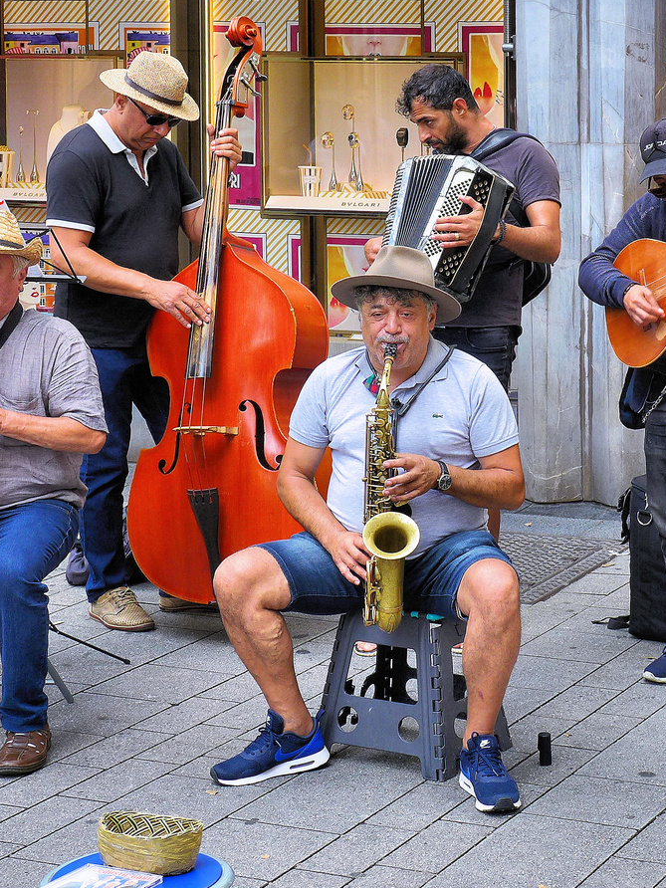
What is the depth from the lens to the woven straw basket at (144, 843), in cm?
290.8
